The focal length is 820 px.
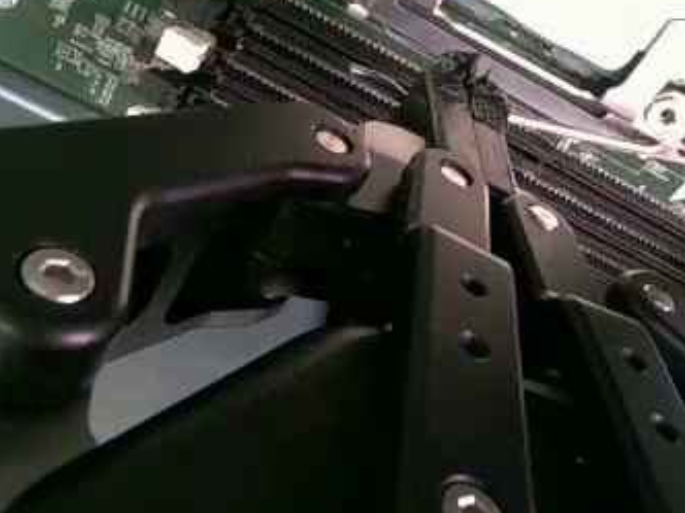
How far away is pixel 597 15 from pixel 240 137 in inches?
3.39

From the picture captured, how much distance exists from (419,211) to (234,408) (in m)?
0.042

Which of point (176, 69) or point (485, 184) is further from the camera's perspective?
point (176, 69)

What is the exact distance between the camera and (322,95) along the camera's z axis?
0.575ft

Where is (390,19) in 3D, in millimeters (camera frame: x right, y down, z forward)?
(10, -49, 163)

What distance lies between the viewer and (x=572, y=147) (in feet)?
0.590

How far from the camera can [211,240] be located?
10.6 cm

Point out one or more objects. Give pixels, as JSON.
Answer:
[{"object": "thin bright wire lever", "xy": [589, 134]}]

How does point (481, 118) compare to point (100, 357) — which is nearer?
point (100, 357)

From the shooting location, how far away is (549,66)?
0.547 ft

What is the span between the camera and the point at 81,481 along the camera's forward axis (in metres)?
0.064

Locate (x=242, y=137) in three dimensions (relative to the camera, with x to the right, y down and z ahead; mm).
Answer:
(-12, -15, 103)

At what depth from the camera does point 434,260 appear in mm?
94

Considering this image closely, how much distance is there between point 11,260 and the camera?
72 millimetres

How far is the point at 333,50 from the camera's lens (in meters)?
0.169

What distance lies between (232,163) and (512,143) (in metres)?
0.096

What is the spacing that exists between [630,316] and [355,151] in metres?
0.045

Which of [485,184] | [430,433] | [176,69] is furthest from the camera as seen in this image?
[176,69]
